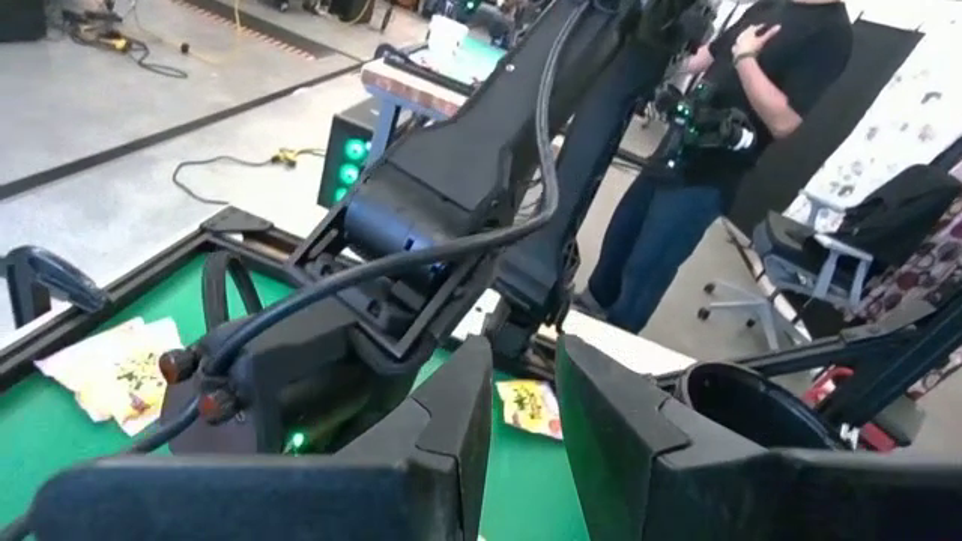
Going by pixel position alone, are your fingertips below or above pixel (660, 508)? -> above
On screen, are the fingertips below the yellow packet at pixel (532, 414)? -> no
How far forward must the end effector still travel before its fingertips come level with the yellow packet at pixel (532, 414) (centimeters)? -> 33.1 cm
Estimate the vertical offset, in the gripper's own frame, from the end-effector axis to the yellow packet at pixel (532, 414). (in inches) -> 10.0 in down
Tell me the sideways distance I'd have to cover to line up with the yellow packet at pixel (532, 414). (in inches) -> 1.5 in to the right
